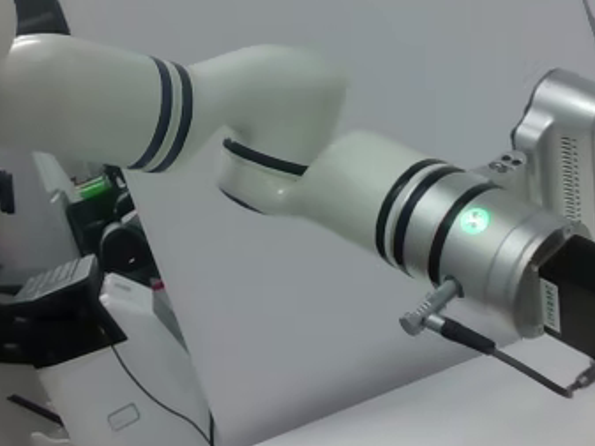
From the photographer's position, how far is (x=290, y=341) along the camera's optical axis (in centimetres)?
87.8

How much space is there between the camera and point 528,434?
685mm

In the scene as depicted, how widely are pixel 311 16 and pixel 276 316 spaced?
24.4cm

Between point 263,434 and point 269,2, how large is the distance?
35.0 centimetres

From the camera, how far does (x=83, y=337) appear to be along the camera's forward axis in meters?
1.683

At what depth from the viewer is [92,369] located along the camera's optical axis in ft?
5.536

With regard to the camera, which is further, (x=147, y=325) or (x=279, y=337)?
(x=147, y=325)

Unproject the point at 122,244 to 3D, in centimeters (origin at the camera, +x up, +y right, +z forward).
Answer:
(-3.6, -29.8, 182.7)

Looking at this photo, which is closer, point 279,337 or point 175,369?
point 279,337

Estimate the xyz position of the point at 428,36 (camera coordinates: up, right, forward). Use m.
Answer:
(0.151, 0.106, 0.858)

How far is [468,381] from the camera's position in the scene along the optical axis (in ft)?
2.714

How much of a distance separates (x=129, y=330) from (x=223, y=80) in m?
1.155

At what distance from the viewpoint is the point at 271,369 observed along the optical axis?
2.883ft

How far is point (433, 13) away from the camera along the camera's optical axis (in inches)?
33.68

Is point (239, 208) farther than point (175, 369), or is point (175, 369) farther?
point (175, 369)

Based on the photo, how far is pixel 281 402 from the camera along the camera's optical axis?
882 mm

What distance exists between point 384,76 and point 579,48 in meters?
0.166

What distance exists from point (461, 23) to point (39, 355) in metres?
1.039

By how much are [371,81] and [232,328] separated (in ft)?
0.755

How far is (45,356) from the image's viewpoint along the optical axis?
1.675 m

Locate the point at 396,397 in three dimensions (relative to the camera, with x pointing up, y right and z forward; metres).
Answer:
(-0.139, 0.079, 0.859)
